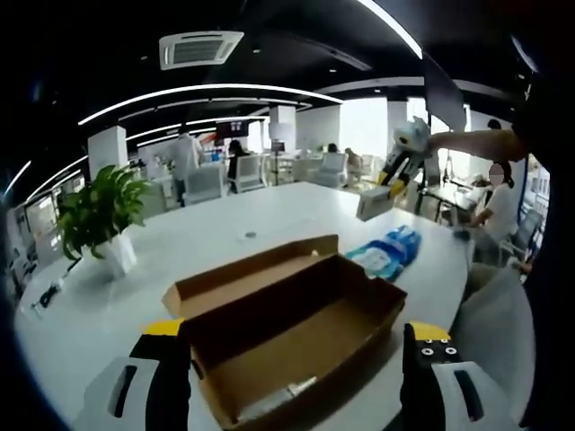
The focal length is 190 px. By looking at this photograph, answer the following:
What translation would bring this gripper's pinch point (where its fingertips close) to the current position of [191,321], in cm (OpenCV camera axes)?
(-14.0, 6.5, 8.4)

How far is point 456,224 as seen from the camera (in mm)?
1396

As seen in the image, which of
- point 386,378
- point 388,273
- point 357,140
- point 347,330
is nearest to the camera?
point 386,378

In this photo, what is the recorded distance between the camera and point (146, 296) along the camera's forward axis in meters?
0.339

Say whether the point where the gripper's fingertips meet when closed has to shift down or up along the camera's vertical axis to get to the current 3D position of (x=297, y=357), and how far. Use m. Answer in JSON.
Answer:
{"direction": "down", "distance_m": 0.135}

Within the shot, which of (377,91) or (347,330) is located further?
(377,91)

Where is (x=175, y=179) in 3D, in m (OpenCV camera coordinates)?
(-1.792, -0.837, 2.285)

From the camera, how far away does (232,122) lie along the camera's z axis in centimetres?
269.0

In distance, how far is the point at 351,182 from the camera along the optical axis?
4.225 m

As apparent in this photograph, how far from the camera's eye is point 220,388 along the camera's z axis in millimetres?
189

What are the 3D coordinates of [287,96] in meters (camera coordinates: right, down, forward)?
(-0.313, -4.133, 4.511)

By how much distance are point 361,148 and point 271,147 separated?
8.469 feet

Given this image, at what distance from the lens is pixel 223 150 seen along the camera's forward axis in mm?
5096

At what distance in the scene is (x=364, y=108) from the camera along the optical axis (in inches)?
158.09

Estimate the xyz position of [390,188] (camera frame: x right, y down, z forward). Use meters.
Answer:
(0.216, -0.112, 0.396)

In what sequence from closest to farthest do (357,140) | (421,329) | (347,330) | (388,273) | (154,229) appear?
(421,329)
(347,330)
(388,273)
(154,229)
(357,140)

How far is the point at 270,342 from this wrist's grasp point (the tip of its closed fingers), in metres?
0.197

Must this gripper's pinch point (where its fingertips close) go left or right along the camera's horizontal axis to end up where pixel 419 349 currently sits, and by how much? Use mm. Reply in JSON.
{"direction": "right", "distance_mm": 59}

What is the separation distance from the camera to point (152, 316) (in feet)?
0.955

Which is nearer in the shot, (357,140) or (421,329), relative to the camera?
(421,329)

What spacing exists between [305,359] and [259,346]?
0.076 metres

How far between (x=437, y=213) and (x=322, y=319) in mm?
1936

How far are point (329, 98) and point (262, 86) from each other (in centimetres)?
191.1

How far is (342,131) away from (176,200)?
15.207 feet

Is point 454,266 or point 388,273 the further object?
point 454,266

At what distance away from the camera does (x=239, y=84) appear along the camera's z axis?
297.3cm

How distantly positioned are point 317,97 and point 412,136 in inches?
225.73
